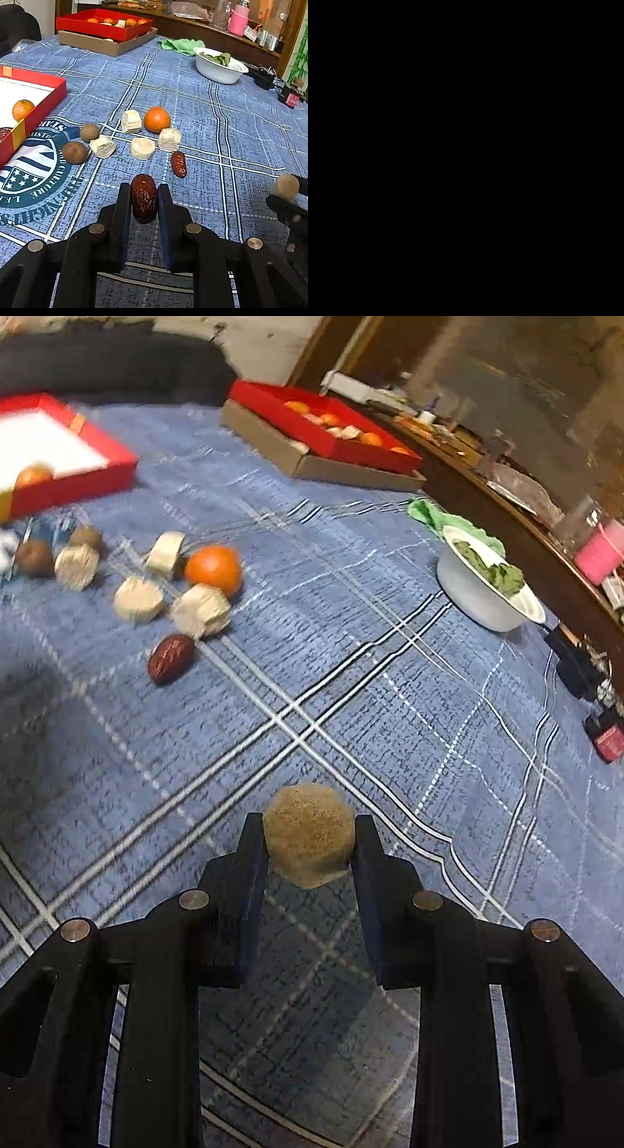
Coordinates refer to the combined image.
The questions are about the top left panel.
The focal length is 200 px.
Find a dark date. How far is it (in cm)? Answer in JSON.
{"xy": [144, 198], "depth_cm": 11.1}
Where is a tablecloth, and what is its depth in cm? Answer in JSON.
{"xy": [219, 117], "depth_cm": 31.7}
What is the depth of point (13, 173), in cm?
17.5
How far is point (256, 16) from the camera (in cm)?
75.0
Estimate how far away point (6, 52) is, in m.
0.94
